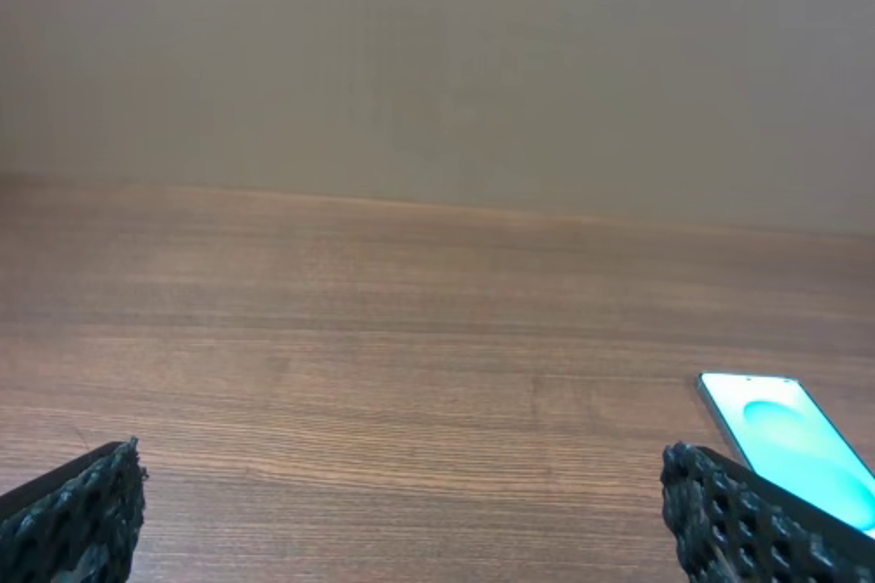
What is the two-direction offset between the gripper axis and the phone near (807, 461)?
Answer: 9 inches right, 7 inches down
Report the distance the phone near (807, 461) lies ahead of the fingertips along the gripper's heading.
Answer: 7 inches
